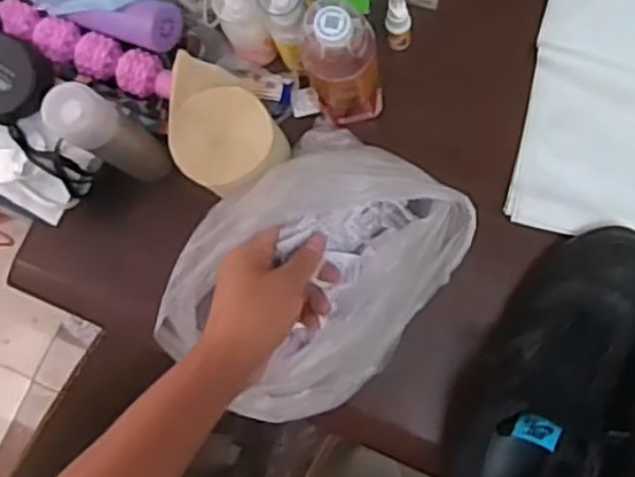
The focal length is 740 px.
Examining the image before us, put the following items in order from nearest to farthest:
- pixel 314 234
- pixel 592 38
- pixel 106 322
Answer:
1. pixel 314 234
2. pixel 592 38
3. pixel 106 322

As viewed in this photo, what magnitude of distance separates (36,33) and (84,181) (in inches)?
6.18

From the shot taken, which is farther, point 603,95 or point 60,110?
point 603,95

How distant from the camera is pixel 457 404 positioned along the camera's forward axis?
0.695m

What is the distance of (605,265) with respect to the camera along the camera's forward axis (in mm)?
655

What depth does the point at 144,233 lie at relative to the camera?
83.6 centimetres

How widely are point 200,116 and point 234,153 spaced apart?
0.145 feet

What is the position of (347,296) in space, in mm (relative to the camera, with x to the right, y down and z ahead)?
(28, 52, 672)

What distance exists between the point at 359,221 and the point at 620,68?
1.043ft

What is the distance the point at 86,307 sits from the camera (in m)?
0.840

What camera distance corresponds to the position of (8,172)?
2.392 ft

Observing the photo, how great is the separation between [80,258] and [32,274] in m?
0.048

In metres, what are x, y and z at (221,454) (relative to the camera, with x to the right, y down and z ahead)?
(-0.154, 0.355, 1.268)

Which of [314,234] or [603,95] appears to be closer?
[314,234]

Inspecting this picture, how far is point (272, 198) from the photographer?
1.874 feet

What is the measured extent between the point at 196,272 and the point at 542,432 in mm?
302

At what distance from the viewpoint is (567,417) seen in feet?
1.984

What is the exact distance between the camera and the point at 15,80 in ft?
2.316

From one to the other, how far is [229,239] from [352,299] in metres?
0.138

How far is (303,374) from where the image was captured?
658 mm

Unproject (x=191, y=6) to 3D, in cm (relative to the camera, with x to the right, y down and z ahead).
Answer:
(-12.7, -23.8, 76.3)

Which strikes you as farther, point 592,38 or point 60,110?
point 592,38

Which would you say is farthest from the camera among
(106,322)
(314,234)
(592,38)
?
(106,322)
